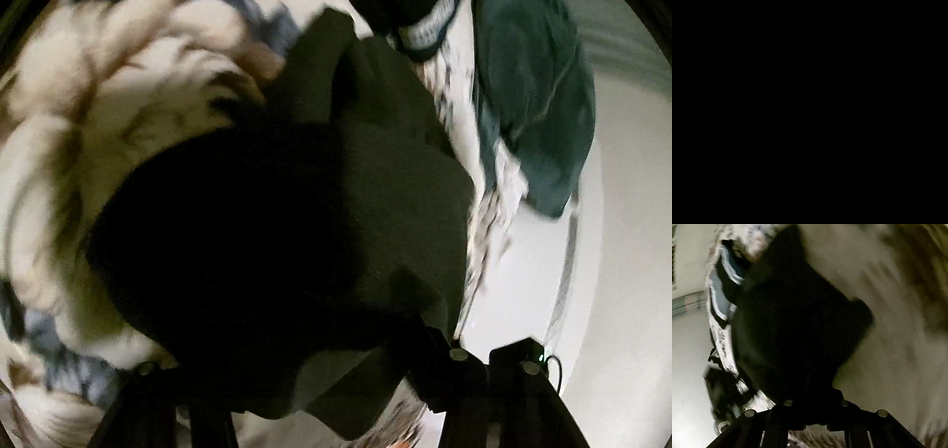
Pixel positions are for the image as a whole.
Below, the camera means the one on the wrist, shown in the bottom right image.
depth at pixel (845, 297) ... 14.1 cm
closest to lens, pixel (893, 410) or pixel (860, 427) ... pixel (860, 427)
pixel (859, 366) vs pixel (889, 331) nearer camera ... pixel (889, 331)
